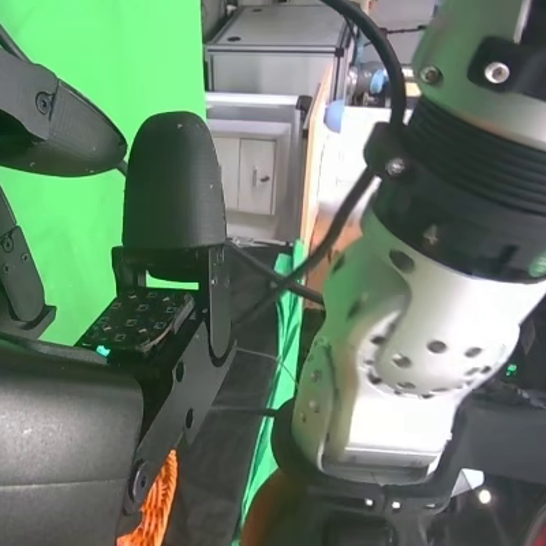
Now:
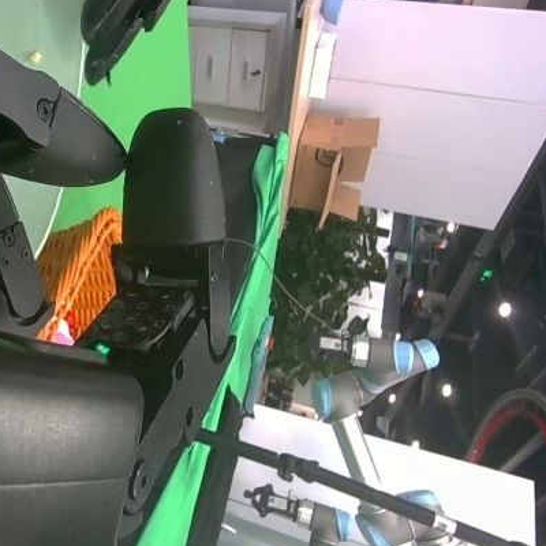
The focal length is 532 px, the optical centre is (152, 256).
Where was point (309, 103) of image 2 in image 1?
[318, 204]
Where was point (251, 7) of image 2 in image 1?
[257, 119]
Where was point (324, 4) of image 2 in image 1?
[326, 115]
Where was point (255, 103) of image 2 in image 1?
[266, 207]
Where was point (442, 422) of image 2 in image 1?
[484, 534]
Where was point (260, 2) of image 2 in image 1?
[265, 114]
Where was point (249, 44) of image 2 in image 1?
[256, 152]
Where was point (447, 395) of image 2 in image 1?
[485, 501]
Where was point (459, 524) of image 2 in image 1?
out of view
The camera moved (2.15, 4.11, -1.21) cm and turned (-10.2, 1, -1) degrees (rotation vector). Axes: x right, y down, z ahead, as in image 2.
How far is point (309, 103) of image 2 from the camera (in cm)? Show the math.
In image 1: (318, 204)
Lens distortion: small
With the camera's turn undone = (318, 204) rotated by (10.2, -1, 1) degrees = (315, 109)
Shift in x = 315 − 309 = 6 px, too small to triangulate
Estimated depth ≈ 237.6 cm
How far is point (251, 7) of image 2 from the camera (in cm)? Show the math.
In image 1: (257, 119)
Lens distortion: small
With the camera's turn undone = (257, 119) rotated by (10.2, -1, 1) degrees = (257, 15)
Shift in y = 15 − 7 = 8 px, too small to triangulate
Estimated depth ≈ 204.7 cm
